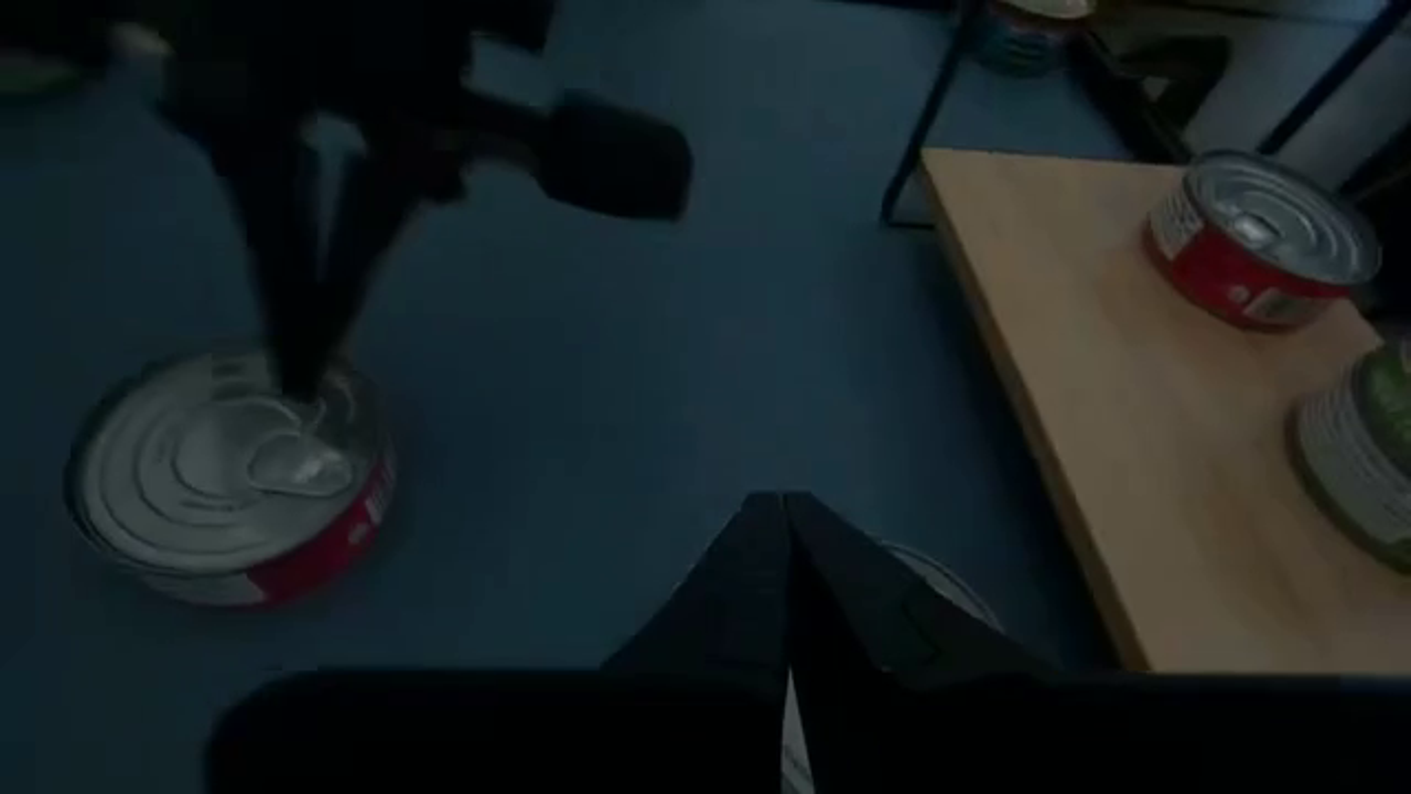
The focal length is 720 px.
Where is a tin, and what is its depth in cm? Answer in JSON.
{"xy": [1350, 420], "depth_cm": 25.6}
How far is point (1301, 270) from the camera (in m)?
0.288
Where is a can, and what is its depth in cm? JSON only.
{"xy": [228, 477], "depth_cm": 20.9}
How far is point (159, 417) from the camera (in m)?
0.216
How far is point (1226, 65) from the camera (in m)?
0.507
